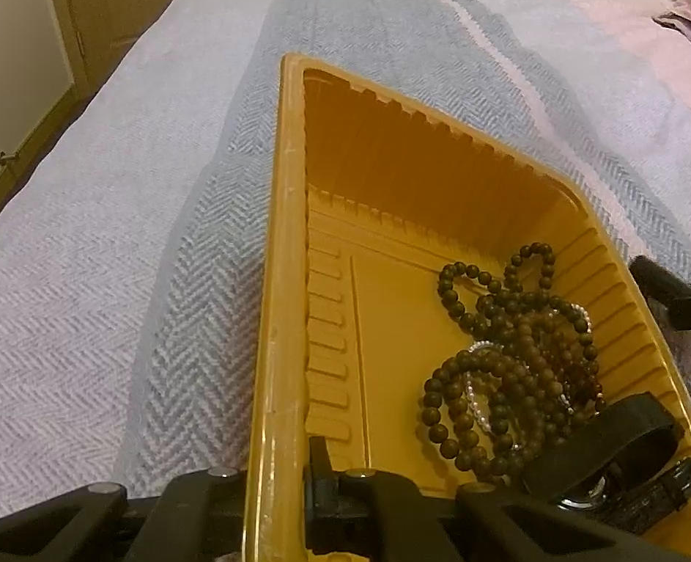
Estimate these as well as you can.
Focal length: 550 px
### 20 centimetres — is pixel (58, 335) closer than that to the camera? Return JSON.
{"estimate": false}

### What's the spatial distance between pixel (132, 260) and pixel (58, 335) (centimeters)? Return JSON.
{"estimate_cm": 7.3}

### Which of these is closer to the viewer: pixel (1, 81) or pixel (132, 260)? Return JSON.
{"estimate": "pixel (132, 260)"}

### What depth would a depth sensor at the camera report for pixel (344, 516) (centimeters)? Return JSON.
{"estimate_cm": 9.9}

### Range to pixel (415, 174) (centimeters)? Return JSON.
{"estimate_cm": 32.2}

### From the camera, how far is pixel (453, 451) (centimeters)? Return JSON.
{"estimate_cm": 21.4}

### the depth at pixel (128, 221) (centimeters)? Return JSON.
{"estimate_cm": 36.7}

